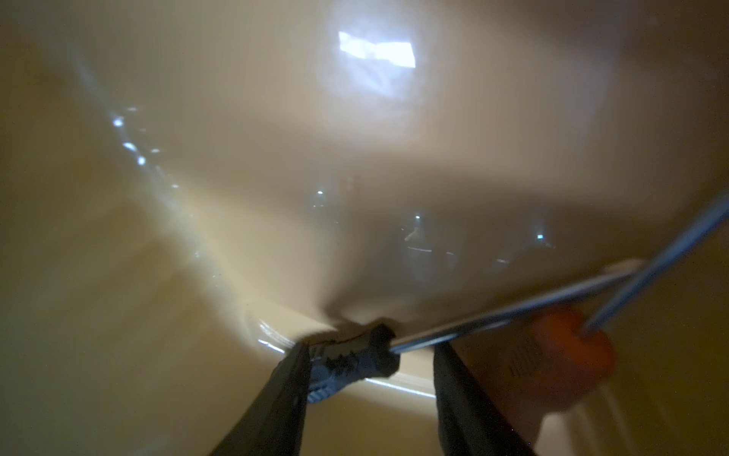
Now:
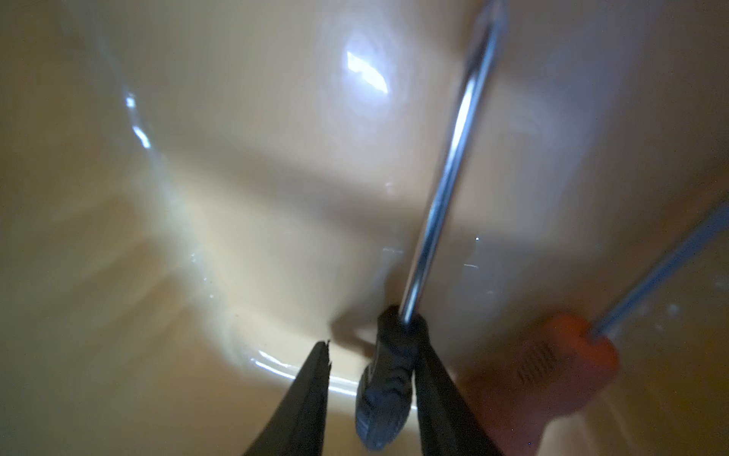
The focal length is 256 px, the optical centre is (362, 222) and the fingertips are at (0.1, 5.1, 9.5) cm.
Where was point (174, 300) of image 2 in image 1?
[187, 293]
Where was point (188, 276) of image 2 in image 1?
[198, 270]
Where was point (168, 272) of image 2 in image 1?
[179, 268]
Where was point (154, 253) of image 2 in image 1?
[164, 252]
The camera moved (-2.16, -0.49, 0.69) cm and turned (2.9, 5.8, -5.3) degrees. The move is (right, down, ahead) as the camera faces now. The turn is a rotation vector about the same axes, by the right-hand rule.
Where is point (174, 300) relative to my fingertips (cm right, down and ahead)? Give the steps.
In image 1: (187, 293)
Lens distortion: small
Without the rotation = (187, 293) rotated by (-2.9, -5.8, 5.3) degrees = (136, 294)
Disparity in x = 136 - 174 = -38 px
Pixels from centre = 136 - 362 = -226 px
Depth = (focal length · move right - pixels from centre · move ahead) / disparity = (256 · (-2.16) - (-226) · 0.69) / (-38) = (-552.96 - (-155.94)) / (-38) = -397.02 / (-38) = 10.4 cm
Right of the camera ≈ -7.7 cm
Down from the camera ≈ 2.9 cm
From the fingertips = (right, down, depth) - fingertips = (-7.7, 2.9, 10.4) - (0.1, 5.1, 9.5) = (-7.8, -2.2, 0.9) cm
Between the fingers? no
